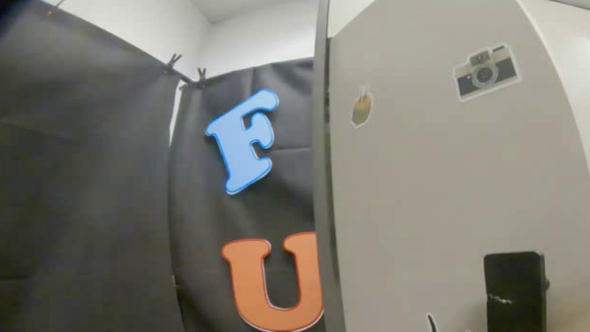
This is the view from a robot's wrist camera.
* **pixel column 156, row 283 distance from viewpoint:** 76.6 centimeters
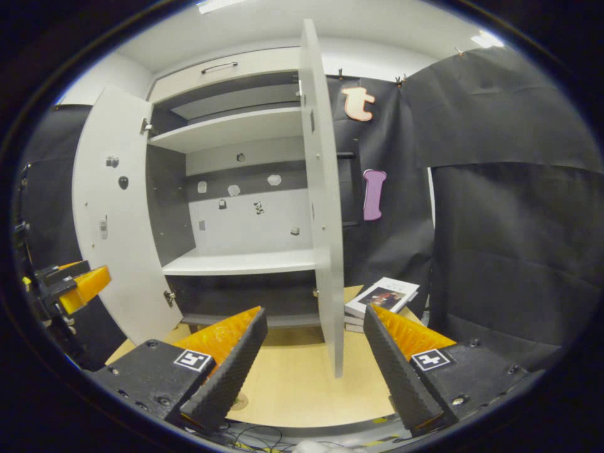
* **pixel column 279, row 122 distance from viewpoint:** 50.3 centimeters
